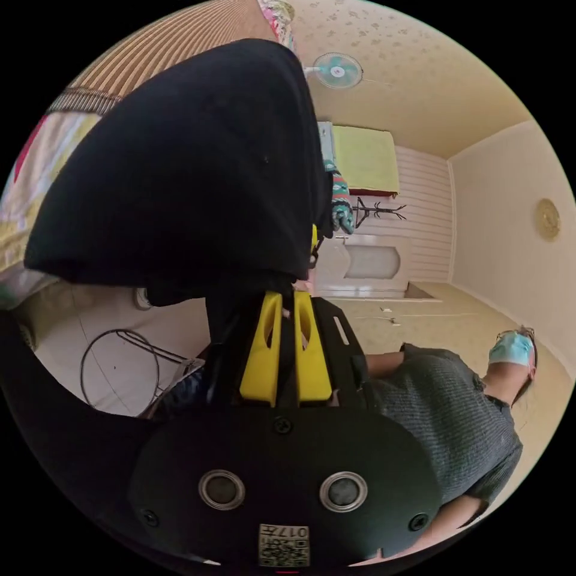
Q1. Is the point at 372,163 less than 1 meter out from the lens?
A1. no

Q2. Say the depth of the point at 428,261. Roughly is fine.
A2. 2.3 meters

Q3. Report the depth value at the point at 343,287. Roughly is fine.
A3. 2.7 meters

